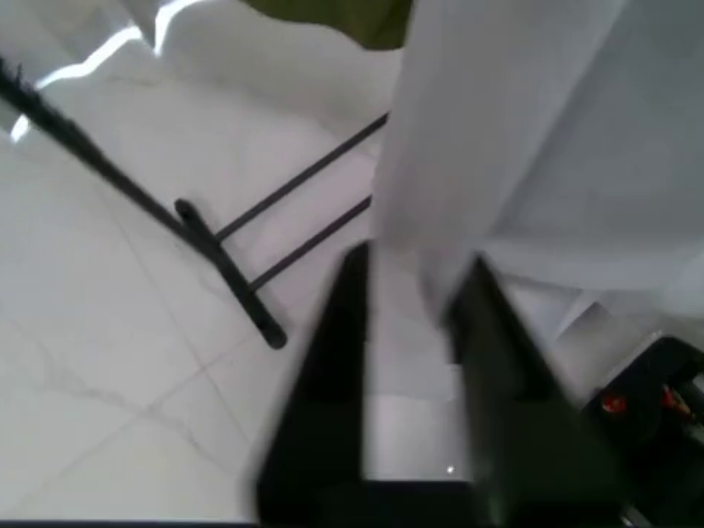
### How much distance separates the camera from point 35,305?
106.0cm

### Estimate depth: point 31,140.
121.2cm

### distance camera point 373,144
109.9cm

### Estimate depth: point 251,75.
120.8cm

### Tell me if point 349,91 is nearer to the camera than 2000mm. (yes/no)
yes

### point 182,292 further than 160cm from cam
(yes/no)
no

